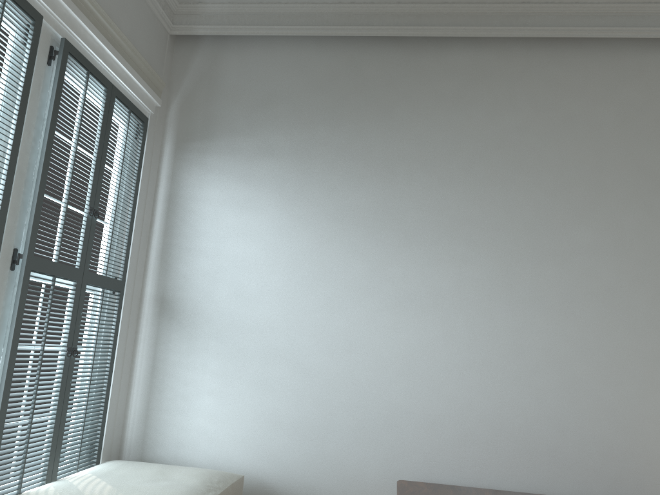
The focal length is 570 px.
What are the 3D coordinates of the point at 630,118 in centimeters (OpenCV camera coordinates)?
(171, -73, 326)

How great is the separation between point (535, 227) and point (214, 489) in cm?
216

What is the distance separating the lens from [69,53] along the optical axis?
253 cm

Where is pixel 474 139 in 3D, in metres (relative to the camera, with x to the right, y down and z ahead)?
(0.84, -0.63, 3.34)

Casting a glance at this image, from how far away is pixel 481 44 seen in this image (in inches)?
136

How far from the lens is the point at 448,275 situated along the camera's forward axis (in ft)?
10.5

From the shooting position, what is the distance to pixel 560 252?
10.4ft

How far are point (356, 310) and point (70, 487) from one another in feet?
5.34

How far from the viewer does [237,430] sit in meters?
3.17

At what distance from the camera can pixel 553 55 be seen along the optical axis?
3.38 meters

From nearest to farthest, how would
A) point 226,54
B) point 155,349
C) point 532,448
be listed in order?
point 532,448 < point 155,349 < point 226,54

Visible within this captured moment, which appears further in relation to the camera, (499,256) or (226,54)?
(226,54)

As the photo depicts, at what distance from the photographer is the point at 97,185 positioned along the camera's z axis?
282cm

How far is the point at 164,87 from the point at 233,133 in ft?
1.76

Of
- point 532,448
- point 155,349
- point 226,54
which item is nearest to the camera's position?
point 532,448

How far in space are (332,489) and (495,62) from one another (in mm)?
2617

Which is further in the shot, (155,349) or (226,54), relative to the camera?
(226,54)

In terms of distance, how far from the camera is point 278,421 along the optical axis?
124 inches

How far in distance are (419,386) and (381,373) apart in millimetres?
216

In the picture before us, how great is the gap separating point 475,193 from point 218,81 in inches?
68.2

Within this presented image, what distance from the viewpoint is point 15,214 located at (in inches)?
91.4

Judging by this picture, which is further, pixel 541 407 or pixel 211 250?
pixel 211 250

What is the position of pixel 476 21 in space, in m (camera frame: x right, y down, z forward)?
(0.86, -1.33, 3.36)
